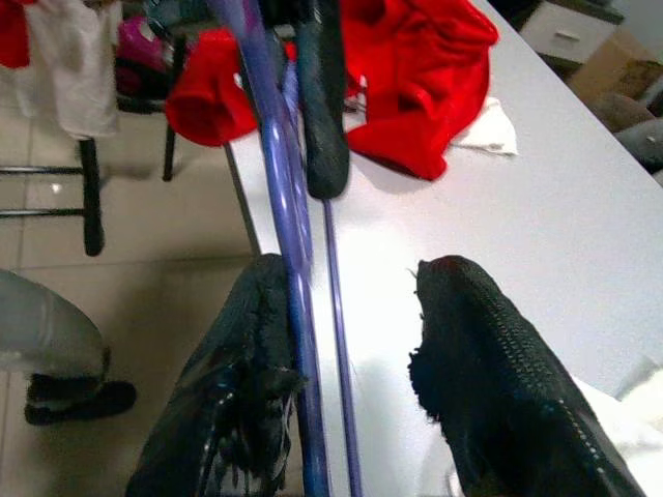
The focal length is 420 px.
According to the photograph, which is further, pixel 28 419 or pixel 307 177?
pixel 28 419

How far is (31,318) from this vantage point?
41.7 cm

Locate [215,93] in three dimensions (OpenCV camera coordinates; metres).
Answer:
(-0.103, -0.138, 0.388)

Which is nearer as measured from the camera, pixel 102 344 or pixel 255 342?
pixel 255 342

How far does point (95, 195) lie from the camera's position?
3.268 ft

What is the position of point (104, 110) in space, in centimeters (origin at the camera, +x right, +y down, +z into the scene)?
(-43.0, -25.5, 80.6)

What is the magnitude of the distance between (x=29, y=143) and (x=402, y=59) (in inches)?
42.66

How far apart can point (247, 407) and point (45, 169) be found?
121.4cm

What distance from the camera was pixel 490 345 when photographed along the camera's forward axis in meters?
0.067

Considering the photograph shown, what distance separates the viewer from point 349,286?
0.327 metres

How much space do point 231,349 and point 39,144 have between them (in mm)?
1324

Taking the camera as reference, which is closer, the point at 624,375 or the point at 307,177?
the point at 307,177

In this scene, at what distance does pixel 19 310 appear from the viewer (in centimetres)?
40.2

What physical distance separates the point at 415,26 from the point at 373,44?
0.164 feet

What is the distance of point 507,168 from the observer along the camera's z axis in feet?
1.701

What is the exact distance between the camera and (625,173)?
63.8 cm

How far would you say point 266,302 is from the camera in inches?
3.00

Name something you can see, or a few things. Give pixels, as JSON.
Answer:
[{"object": "hanger", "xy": [285, 208]}]
